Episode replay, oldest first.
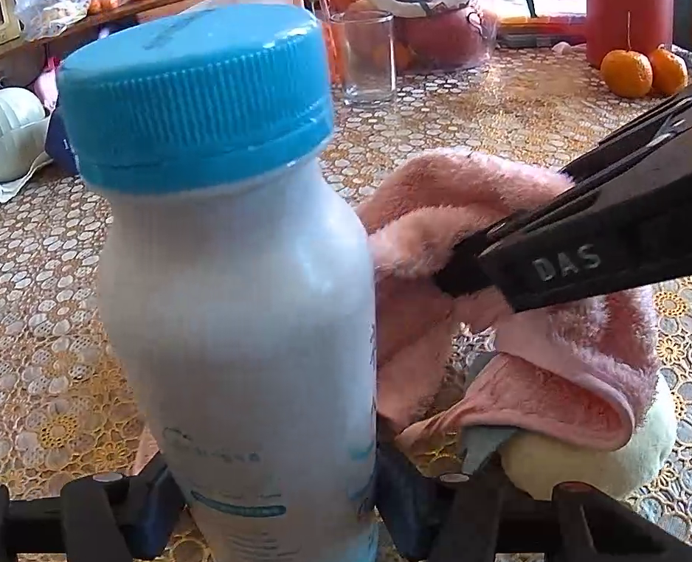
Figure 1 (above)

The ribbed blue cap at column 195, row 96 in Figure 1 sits 5.7 cm from the camera.
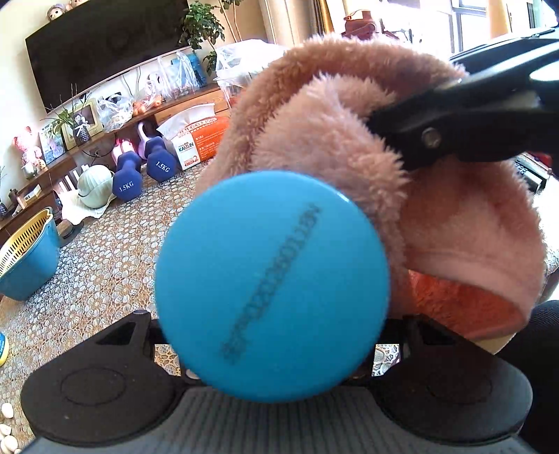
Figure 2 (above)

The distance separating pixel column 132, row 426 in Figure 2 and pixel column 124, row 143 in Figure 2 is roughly 180.0 cm.
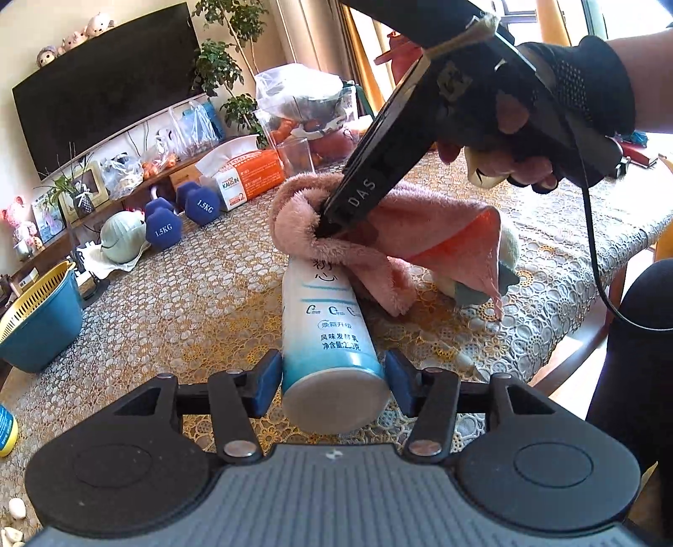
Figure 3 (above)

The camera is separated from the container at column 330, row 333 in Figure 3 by 13.6 cm.
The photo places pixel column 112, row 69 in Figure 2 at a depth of 126.2 cm.
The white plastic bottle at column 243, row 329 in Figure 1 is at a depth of 7.3 cm.
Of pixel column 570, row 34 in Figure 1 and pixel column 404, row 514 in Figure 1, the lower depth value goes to pixel column 404, row 514 in Figure 1.
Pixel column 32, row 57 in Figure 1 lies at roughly 152.9 cm from the camera.
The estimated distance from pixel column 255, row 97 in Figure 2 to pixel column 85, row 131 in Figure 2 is 192.1 cm.
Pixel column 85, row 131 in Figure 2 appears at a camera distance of 132.0 cm.
